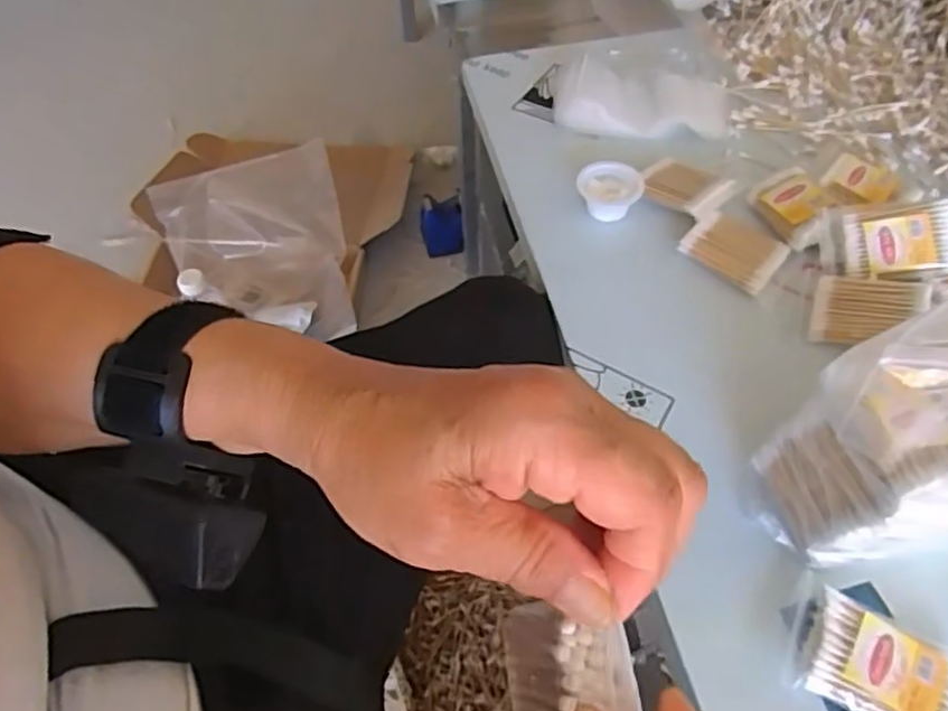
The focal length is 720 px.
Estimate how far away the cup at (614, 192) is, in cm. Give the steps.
Opposite edges: (576, 187), (645, 187)
Real size ≈ 5.9 cm
Apparent size = 645 - 576 = 69 px
Distance from the camera = focal length * real size / apparent size = 720 * 5.9 / 69 = 61.6 cm
